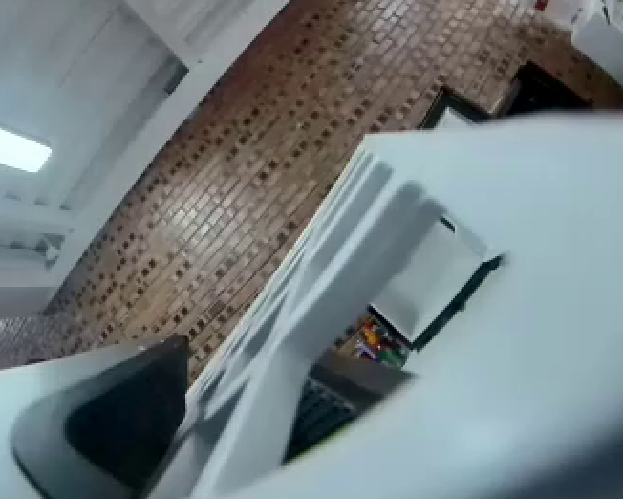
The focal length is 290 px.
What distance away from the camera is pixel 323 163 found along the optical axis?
1.432m

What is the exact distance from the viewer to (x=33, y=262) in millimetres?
1554

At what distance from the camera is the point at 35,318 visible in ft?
5.463

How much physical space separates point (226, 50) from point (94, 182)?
1.353m

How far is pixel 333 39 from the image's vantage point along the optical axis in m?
1.443

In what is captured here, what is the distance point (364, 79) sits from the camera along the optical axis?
4.646ft

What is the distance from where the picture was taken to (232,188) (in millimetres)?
1488

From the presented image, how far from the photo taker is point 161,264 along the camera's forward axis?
152.3 cm

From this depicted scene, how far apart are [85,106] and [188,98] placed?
0.680 meters

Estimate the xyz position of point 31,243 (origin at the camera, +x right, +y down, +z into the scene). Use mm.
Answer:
(-2138, 39, 1580)

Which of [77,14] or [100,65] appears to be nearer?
[77,14]

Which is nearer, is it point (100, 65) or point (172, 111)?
point (100, 65)

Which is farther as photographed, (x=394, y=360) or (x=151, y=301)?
(x=151, y=301)

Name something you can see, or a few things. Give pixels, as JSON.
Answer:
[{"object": "shelf", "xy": [327, 274]}]

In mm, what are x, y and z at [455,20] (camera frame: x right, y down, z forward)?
(920, -1251, 1354)

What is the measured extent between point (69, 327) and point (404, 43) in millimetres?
2861

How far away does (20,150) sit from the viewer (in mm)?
825

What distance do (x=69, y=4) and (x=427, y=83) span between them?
1.915 meters
